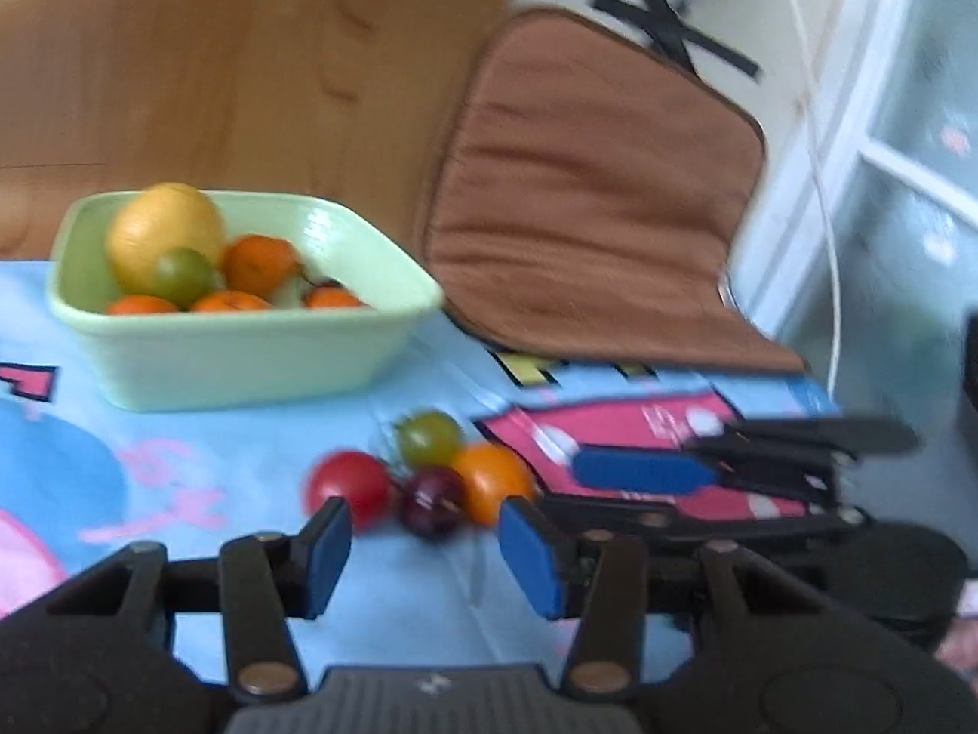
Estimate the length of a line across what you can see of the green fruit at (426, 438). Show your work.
True span: about 2.6 cm
Edge pixels: (396, 442), (463, 435)
Apparent span = sqrt((463 - 396)^2 + (442 - 435)^2) = 67 px
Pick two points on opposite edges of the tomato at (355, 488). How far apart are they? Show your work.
True span: about 2.9 cm
Edge pixels: (310, 476), (392, 499)
Apparent span = sqrt((392 - 310)^2 + (499 - 476)^2) = 85 px
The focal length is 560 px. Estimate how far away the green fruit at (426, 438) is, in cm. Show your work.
Distance from the camera = focal length * true span / apparent span = 560 * 2.6 / 67 = 21.7 cm
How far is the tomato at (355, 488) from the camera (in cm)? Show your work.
Distance from the camera = focal length * true span / apparent span = 560 * 2.9 / 85 = 19.1 cm
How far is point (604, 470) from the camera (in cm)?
20.6
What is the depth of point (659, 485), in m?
0.201
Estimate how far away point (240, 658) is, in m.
0.061
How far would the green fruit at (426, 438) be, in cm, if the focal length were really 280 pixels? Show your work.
Distance from the camera = focal length * true span / apparent span = 280 * 2.6 / 67 = 10.9 cm
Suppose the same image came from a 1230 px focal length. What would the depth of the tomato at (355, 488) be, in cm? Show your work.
Distance from the camera = focal length * true span / apparent span = 1230 * 2.9 / 85 = 42.0 cm
